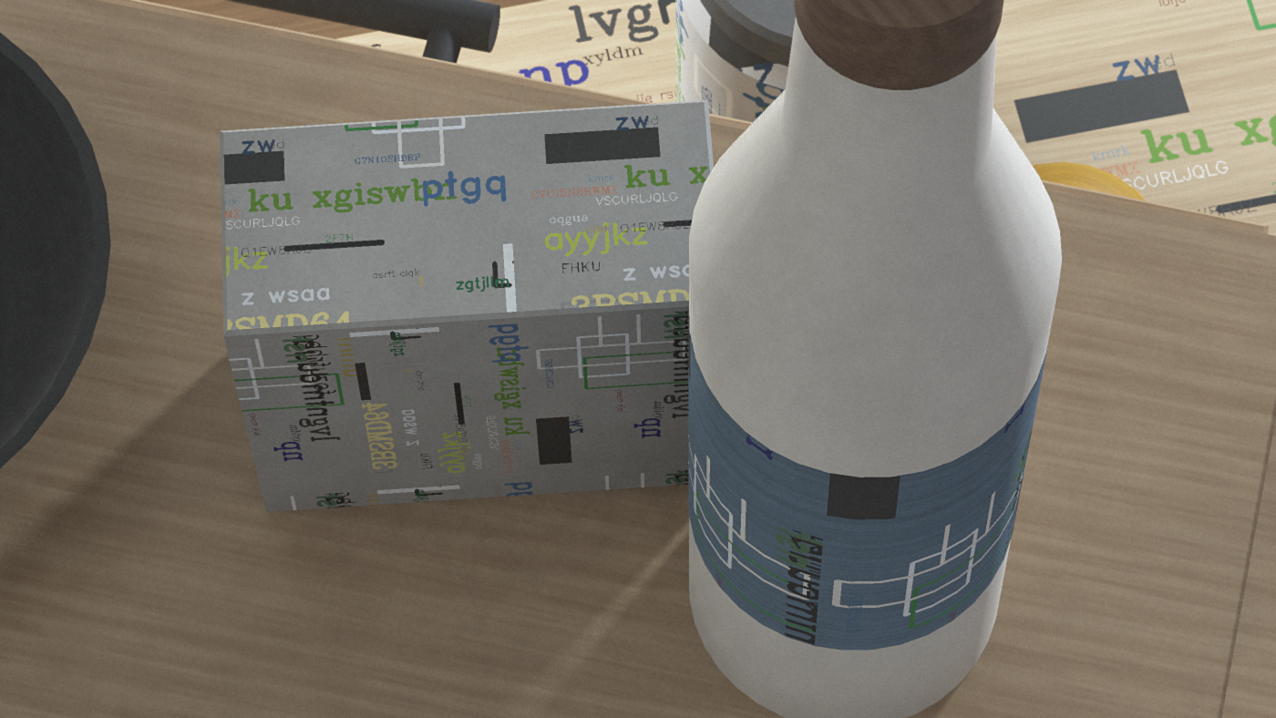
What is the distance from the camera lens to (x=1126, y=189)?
114.2 cm

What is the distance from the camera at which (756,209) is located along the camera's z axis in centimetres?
59.0

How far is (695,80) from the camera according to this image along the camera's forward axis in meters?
1.119

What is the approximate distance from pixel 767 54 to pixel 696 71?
0.135 ft

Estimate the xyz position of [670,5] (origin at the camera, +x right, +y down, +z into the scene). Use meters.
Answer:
(0.010, -0.114, 1.235)

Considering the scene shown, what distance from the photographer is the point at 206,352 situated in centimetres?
76.3

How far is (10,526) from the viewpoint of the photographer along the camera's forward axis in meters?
0.747

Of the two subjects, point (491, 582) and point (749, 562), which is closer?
point (749, 562)

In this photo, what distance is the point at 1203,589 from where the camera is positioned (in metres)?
0.738

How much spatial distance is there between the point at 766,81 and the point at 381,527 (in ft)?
1.202

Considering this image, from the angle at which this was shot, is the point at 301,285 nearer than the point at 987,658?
Yes

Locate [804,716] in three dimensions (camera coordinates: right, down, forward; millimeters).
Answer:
(31, 68, 724)

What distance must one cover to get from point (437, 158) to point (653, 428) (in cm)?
7.1

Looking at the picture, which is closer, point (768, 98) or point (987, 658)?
point (987, 658)

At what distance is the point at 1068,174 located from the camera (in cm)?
113.9

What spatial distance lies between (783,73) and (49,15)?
0.328 m

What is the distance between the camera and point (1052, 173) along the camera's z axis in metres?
1.140
